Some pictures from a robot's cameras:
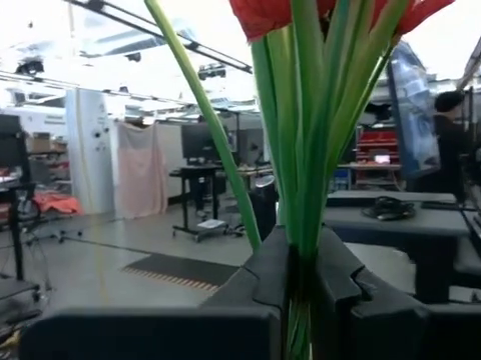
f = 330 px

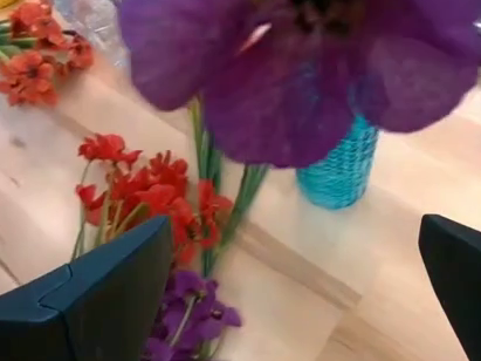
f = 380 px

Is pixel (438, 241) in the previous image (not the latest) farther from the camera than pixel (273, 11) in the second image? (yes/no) Yes
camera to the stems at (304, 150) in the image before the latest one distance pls 0.09 m
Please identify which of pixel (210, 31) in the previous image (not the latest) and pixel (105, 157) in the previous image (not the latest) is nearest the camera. Pixel (210, 31) in the previous image (not the latest)
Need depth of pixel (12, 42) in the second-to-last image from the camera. 4.37 m
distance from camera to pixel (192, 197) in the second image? 0.31 m
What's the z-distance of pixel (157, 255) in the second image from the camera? 0.10 m
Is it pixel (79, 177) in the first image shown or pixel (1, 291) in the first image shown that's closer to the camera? Pixel (1, 291) in the first image shown
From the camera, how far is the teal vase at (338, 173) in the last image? 0.23 m
